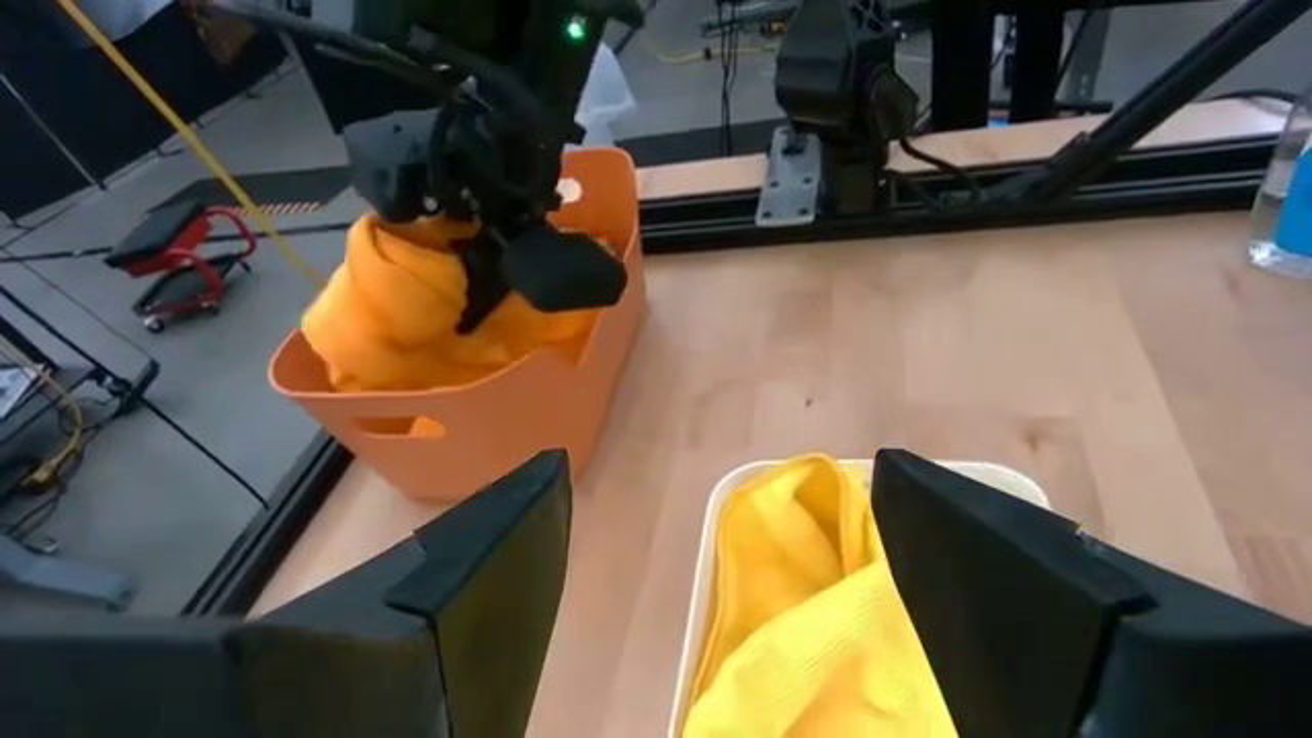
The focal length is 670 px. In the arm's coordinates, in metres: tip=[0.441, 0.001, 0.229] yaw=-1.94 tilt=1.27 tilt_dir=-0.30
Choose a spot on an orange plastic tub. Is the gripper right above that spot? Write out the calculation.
Orange plastic tub: pixel (538, 400)
Spot straight below the gripper: below the image
Gap right in the image ≈ -0.109 m
Gap up in the image ≈ 0.206 m
Image right, in the arm's axes = (cos(yaw), sin(yaw)) = (cos(-1.94), sin(-1.94)) = (-0.361, -0.933)
Image up, in the arm's axes = (-sin(yaw), cos(yaw)) = (0.933, -0.361)
Move = gap right × image right + gap up × image up = -0.109 × (-0.361, -0.933) + 0.206 × (0.933, -0.361) = (0.232, 0.027) m
Goal = tip + move = (0.441, 0.001) + (0.232, 0.027) = (0.673, 0.028) m
Distance to move = √(0.232² + 0.027²) = 0.234 m
Lined up (within 0.02 m)? 0.234 ≥ 0.02, so no
